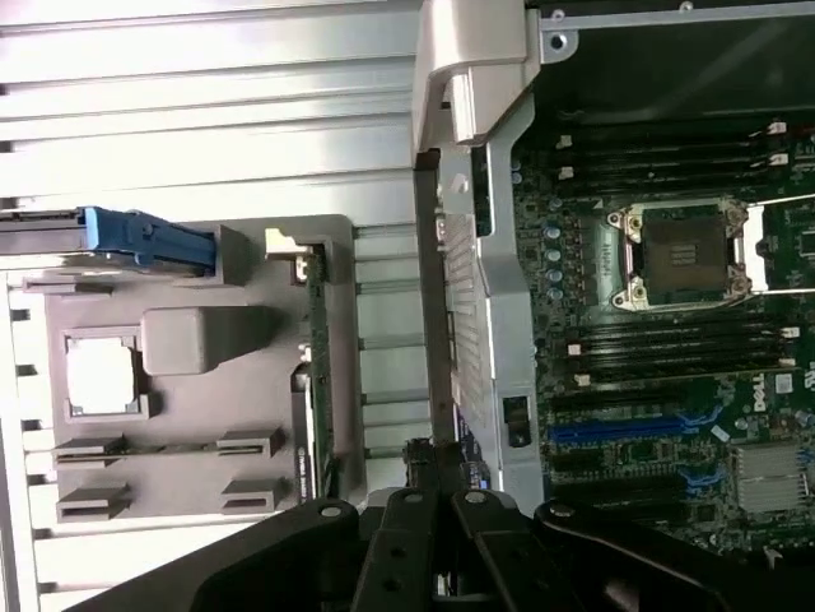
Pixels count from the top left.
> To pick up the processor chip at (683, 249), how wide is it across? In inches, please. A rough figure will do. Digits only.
2
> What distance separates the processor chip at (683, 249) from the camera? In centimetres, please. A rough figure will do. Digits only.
34
